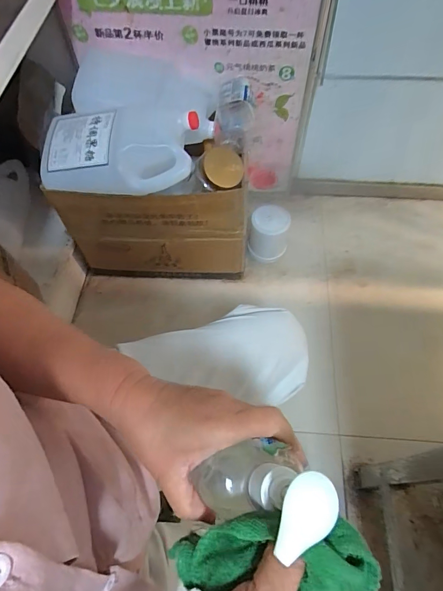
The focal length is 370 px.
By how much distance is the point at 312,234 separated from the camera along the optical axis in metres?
1.153

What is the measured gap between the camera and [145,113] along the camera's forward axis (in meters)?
0.789

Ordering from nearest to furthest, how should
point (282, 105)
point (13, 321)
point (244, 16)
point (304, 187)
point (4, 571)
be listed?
point (4, 571), point (13, 321), point (244, 16), point (282, 105), point (304, 187)

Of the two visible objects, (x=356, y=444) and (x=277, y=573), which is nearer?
(x=277, y=573)

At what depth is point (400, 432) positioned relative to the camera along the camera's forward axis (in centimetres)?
88.6

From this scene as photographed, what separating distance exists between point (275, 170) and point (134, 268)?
54.8 centimetres

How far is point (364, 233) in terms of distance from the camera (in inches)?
46.94

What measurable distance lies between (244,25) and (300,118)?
11.18 inches

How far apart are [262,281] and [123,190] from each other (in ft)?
1.620

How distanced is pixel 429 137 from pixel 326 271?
58.2 centimetres

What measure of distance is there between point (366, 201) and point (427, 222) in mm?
209

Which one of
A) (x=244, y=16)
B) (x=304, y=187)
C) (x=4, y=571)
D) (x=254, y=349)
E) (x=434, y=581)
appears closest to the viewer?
(x=4, y=571)

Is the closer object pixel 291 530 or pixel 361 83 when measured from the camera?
pixel 291 530

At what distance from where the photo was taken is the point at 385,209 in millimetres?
1250

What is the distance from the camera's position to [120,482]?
335 millimetres

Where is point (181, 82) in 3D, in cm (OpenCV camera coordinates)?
(-10.7, -56.0, 96.7)

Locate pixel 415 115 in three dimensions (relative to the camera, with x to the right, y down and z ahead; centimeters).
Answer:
(60.4, -56.2, 114.5)

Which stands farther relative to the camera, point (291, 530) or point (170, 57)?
point (170, 57)

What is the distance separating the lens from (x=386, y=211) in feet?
4.090

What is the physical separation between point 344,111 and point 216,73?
42.9 cm

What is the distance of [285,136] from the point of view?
1088 millimetres

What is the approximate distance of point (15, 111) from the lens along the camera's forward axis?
98.0 cm

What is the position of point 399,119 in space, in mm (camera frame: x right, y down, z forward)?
(564, -555, 1162)
